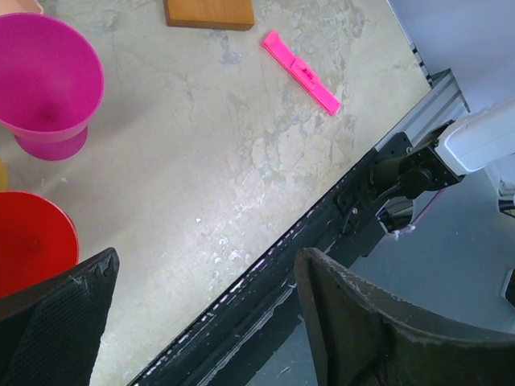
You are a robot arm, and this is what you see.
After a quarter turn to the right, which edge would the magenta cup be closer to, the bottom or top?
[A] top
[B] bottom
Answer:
[A]
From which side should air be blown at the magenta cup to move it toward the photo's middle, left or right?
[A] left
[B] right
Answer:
[A]
